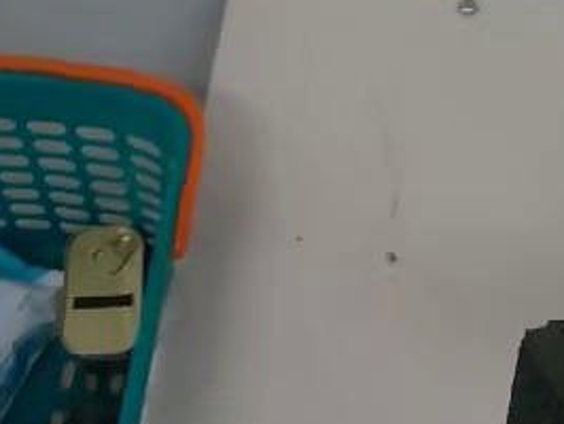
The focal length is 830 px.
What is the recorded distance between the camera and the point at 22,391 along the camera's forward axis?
0.584 m

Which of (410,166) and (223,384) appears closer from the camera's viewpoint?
(223,384)

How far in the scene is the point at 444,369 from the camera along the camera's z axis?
1.501 ft

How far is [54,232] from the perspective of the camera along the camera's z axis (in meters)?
0.627

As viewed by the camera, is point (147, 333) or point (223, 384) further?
point (223, 384)

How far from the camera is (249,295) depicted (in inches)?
18.84

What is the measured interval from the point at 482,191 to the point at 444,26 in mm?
133

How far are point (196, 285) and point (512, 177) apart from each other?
0.208 metres

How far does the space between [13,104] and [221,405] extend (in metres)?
0.235

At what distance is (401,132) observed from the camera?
0.537 metres

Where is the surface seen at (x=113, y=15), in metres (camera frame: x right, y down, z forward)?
(-0.132, -0.152, 0.656)

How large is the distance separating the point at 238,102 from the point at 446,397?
0.231 metres

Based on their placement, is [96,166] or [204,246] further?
[96,166]

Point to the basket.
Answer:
[79,403]

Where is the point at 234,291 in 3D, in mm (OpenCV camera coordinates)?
(-28, 47, 480)

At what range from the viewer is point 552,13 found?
58.9 cm

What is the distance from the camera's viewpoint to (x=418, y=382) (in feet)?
1.488

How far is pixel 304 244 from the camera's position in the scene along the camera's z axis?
0.496 meters

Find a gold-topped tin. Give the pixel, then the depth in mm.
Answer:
[102,293], 575 mm
